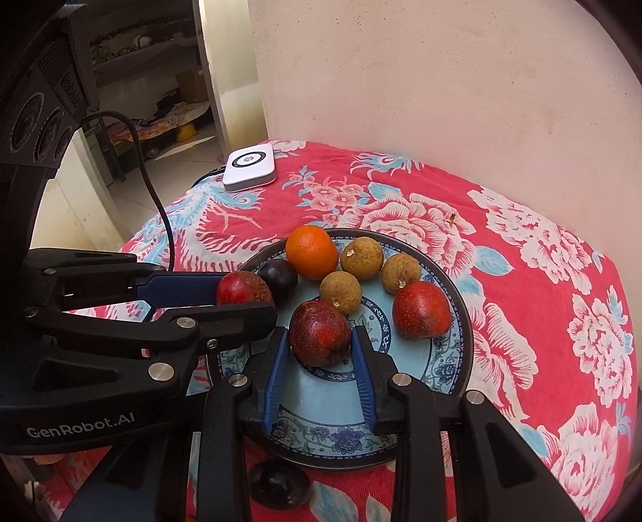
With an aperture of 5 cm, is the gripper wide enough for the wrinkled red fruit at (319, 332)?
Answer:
Yep.
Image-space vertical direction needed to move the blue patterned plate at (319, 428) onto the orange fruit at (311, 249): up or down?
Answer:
Up.
